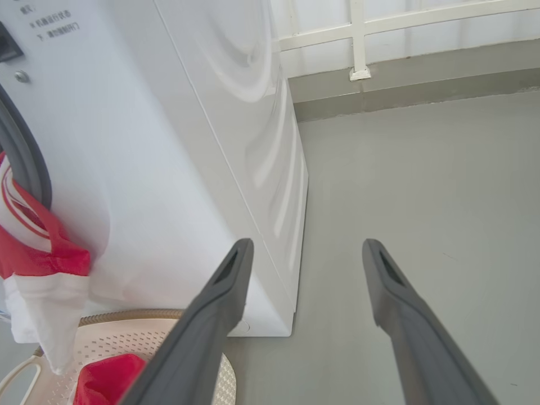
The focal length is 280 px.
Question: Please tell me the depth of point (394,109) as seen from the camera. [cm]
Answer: Roughly 102.6 centimetres

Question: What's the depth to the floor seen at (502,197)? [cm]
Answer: Roughly 58.9 centimetres

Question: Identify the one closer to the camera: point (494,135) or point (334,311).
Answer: Point (334,311)

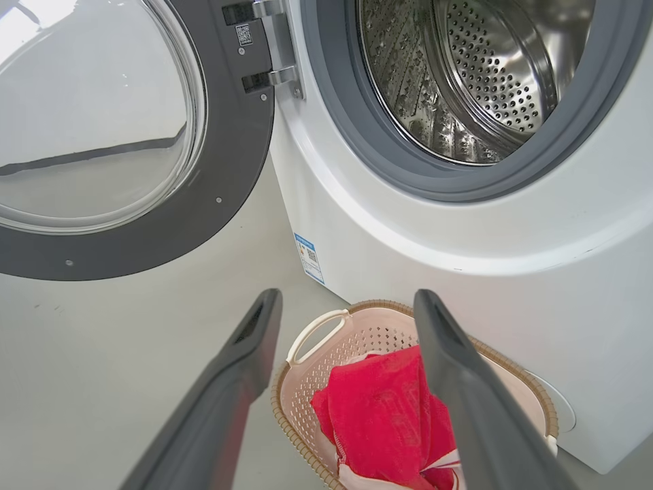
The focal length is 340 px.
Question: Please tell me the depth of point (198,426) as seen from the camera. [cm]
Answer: Roughly 6.2 centimetres

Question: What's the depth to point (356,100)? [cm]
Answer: Roughly 49.0 centimetres

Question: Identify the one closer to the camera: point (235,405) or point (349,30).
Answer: Point (235,405)

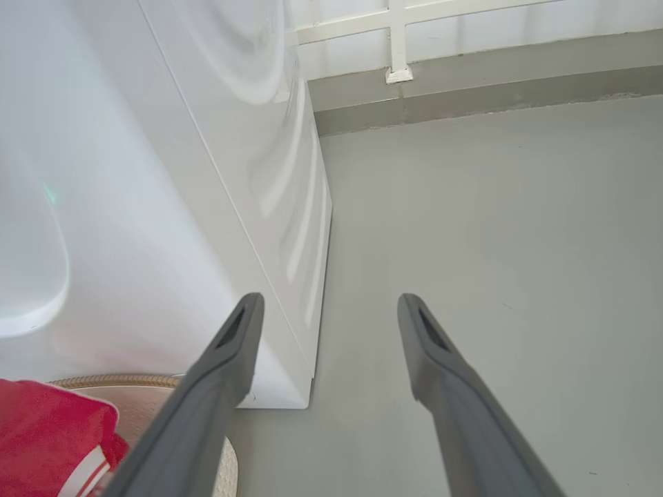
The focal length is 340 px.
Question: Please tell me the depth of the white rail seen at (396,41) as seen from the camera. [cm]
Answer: Roughly 102.7 centimetres

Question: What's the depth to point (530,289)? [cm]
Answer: Roughly 56.1 centimetres

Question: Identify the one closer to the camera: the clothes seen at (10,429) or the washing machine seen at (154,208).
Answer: The washing machine

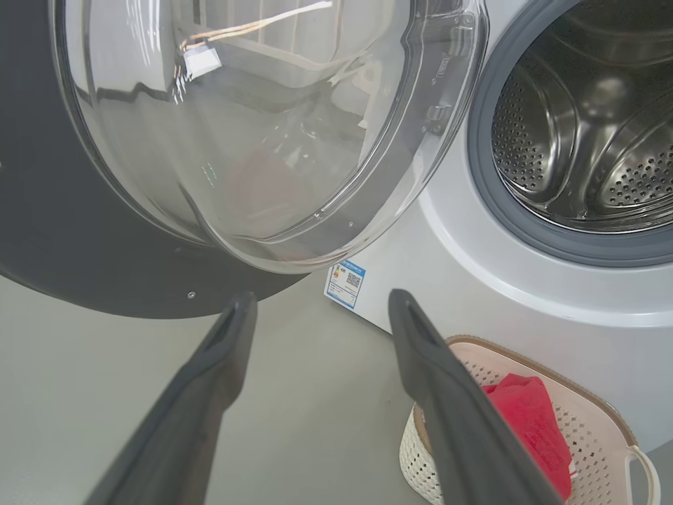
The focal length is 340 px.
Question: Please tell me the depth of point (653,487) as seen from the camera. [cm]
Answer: Roughly 40.8 centimetres

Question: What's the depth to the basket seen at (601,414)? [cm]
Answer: Roughly 50.3 centimetres

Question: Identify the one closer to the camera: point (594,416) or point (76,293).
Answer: Point (76,293)

